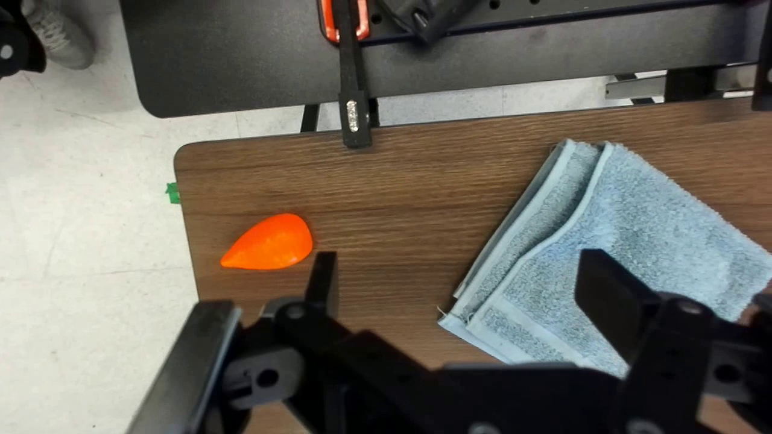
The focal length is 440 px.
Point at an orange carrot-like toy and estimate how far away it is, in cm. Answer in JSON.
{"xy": [271, 242], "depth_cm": 33.7}
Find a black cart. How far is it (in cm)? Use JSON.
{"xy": [240, 66], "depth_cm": 34.8}
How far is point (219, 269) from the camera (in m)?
0.362
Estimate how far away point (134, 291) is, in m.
1.242
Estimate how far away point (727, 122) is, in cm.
31.5
